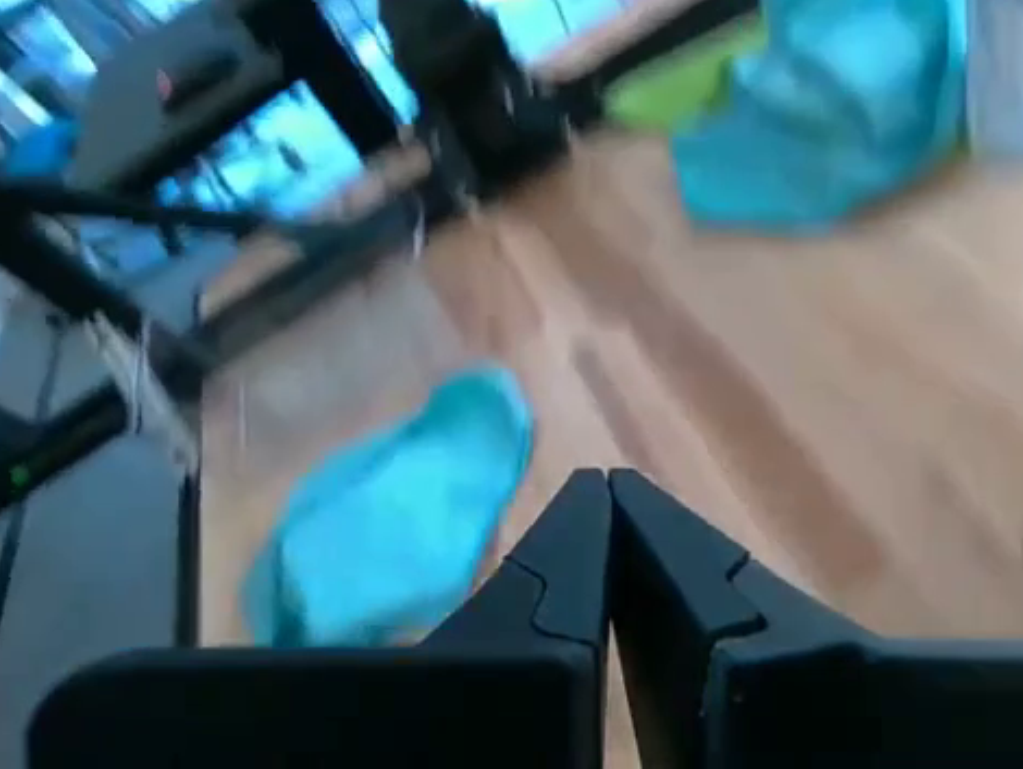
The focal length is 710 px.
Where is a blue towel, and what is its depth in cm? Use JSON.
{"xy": [362, 576], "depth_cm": 41.7}
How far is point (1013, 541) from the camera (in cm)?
31.2
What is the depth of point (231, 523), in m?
0.539
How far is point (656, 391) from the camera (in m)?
0.442
